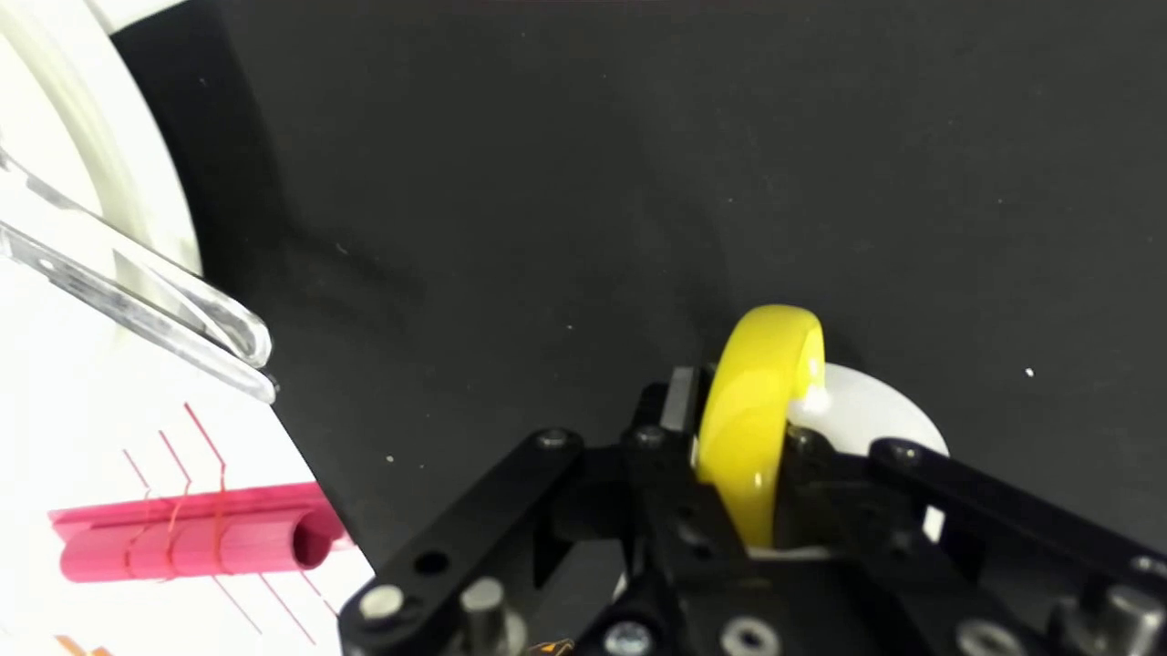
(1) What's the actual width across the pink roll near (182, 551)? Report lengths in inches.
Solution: 1.6in
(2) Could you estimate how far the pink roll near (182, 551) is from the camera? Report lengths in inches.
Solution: Roughly 11.5in.
